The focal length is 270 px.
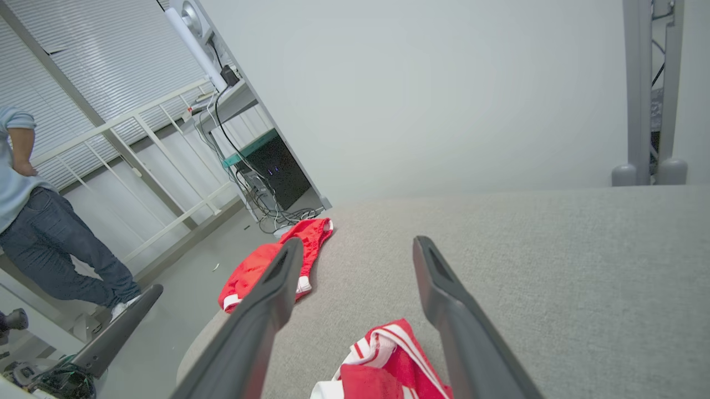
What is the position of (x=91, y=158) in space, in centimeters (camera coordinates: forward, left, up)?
(185.3, 185.1, 44.6)

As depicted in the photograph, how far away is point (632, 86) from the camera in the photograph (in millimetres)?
433

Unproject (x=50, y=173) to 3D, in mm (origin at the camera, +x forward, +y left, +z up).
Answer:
(1708, 2013, 319)

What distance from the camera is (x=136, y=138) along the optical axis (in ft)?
6.61

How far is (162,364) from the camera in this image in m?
1.21

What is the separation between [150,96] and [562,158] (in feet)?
8.68

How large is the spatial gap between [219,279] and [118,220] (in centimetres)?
109.2

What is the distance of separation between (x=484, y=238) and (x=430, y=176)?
48.1cm

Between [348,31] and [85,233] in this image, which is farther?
[85,233]

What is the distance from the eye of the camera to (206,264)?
6.114 feet

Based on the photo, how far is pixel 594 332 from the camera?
202 millimetres

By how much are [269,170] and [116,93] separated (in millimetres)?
1314

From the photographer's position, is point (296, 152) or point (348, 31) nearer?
point (348, 31)

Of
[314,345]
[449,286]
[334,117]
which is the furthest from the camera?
[334,117]

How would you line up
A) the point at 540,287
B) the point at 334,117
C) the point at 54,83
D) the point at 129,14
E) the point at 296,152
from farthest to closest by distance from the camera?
the point at 129,14, the point at 54,83, the point at 296,152, the point at 334,117, the point at 540,287

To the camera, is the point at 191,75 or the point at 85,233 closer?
the point at 85,233

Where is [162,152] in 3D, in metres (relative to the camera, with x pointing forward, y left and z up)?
(2.129, 1.521, 0.550)

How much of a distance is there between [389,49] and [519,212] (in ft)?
1.61

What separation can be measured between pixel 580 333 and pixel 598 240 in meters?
0.11

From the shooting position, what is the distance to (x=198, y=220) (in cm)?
234.2

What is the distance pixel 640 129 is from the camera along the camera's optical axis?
0.47 meters

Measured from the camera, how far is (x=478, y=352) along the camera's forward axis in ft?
0.21

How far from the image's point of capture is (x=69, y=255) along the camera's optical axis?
4.800 feet
